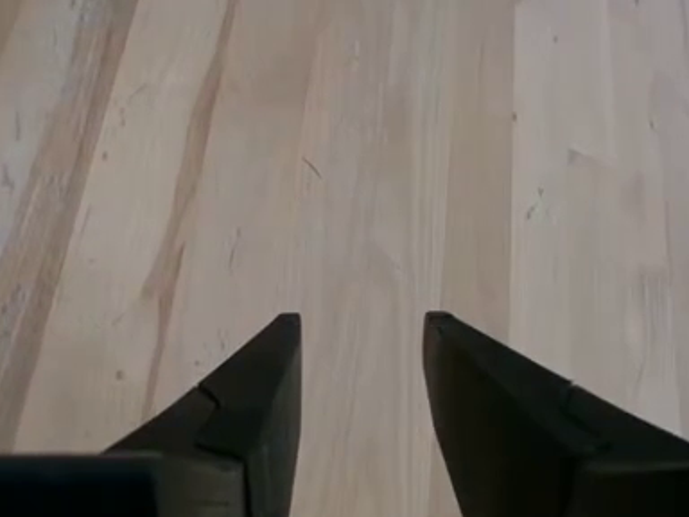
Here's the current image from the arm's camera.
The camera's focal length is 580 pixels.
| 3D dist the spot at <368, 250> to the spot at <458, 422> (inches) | 8.4 |
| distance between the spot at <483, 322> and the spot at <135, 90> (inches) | 8.5 |
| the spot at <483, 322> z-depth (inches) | 12.9 |
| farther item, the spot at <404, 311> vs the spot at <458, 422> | spot at <404, 311> |
